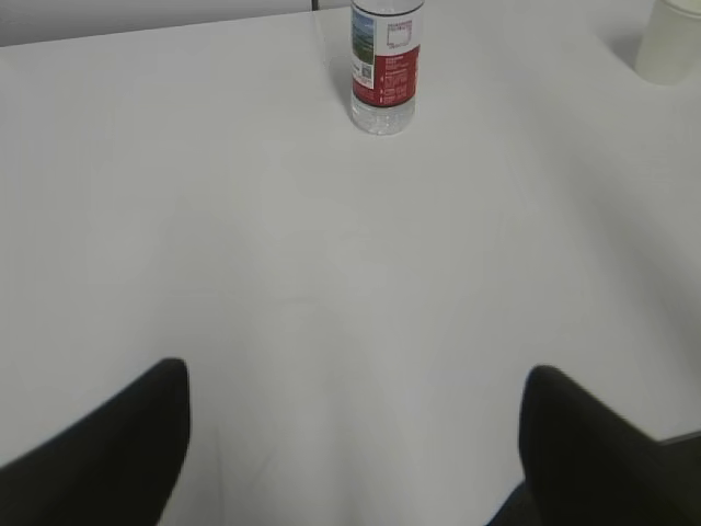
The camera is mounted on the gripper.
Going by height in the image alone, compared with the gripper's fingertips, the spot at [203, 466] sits lower.
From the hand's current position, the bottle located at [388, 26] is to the right.
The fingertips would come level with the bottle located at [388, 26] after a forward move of 13.7 inches.
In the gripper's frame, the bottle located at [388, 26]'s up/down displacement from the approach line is 3.3 inches up.
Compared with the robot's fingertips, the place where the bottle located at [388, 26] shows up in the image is higher.
